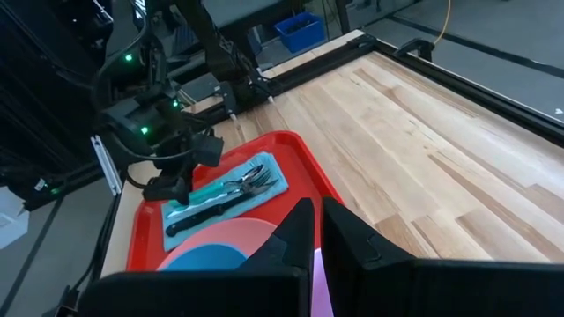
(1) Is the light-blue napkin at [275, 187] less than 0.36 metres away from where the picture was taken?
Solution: no
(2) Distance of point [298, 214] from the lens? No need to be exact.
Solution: 0.09 metres
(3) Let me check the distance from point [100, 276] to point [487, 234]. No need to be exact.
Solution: 0.59 metres
